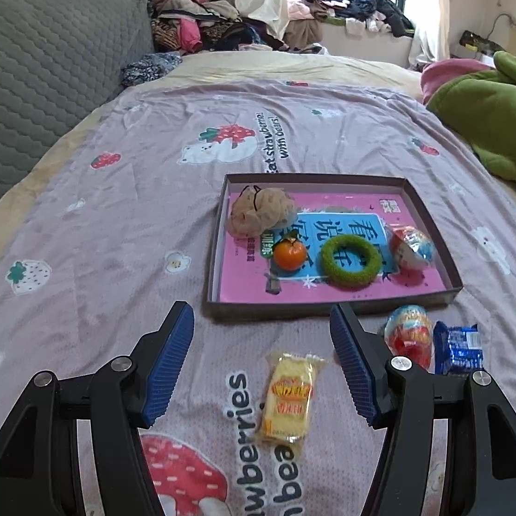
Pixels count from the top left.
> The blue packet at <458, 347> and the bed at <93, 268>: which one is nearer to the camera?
blue packet
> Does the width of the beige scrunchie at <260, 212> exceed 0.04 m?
Yes.
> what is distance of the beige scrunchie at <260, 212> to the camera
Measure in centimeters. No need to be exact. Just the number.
36
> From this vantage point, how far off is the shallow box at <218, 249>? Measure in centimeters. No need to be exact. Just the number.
35
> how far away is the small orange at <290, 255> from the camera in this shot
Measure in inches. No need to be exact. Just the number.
13
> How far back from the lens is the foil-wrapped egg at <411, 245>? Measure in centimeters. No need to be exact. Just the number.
31
